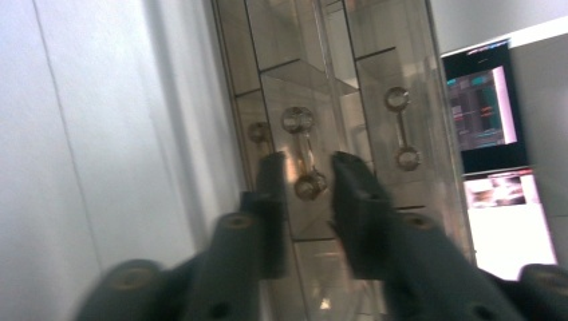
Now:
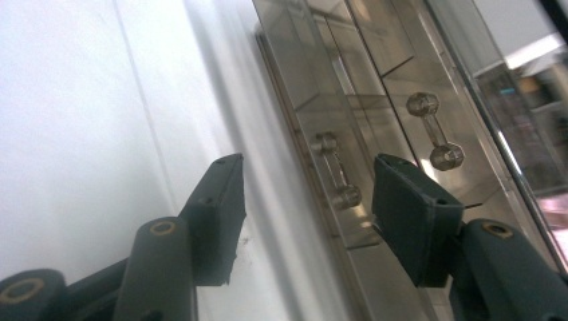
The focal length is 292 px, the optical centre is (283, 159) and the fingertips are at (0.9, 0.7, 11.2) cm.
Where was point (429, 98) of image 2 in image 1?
[408, 95]
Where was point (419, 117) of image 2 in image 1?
[395, 112]
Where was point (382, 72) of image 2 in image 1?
[358, 55]
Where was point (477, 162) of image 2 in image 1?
[435, 167]
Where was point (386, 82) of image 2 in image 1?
[360, 66]
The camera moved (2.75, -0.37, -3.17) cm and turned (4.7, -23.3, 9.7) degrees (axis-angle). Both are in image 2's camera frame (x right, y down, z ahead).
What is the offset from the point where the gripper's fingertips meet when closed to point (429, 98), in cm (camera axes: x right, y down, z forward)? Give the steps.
Same point in image 1: (408, 95)
Lens distortion: small
Corrected for the turn = (408, 95) rotated by (-4.7, 23.3, -9.7) degrees = (568, 66)
Shift in x = 568 - 429 = 139 px
Pixels from centre = 568 - 283 = 285 px
Depth = (focal length * move right - pixels from centre * move ahead) / shift = (292 * 2.75 - 285 * (-3.17)) / 139 = (803 - (-903.45)) / 139 = 1706.45 / 139 = 12.3 cm
Right of the camera = (x - centre x) * depth / focal length = (429 - 283) * 12.3 / 292 = 6.2 cm
Down from the camera = (y - centre y) * depth / focal length = (98 - 159) * 12.3 / 292 = -2.6 cm
Offset = (right, down, depth) - fingertips = (6.2, -2.6, 12.3) - (0.9, 0.7, 11.2) = (5.3, -3.3, 1.1) cm
Between the fingers? no
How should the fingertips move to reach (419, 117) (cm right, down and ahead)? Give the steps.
Same point in image 1: (395, 112)
Lens distortion: small
Corrected for the turn = (395, 112) rotated by (-4.7, 23.3, -9.7) degrees = (552, 91)
Shift in x = 552 - 419 = 133 px
Pixels from centre = 552 - 283 = 269 px
Depth = (focal length * move right - pixels from centre * move ahead) / shift = (292 * 2.75 - 269 * (-3.17)) / 133 = (803 - (-852.73)) / 133 = 1655.73 / 133 = 12.4 cm
Right of the camera = (x - centre x) * depth / focal length = (419 - 283) * 12.4 / 292 = 5.8 cm
Down from the camera = (y - centre y) * depth / focal length = (117 - 159) * 12.4 / 292 = -1.8 cm
Offset = (right, down, depth) - fingertips = (5.8, -1.8, 12.4) - (0.9, 0.7, 11.2) = (4.9, -2.5, 1.2) cm
Between the fingers? no
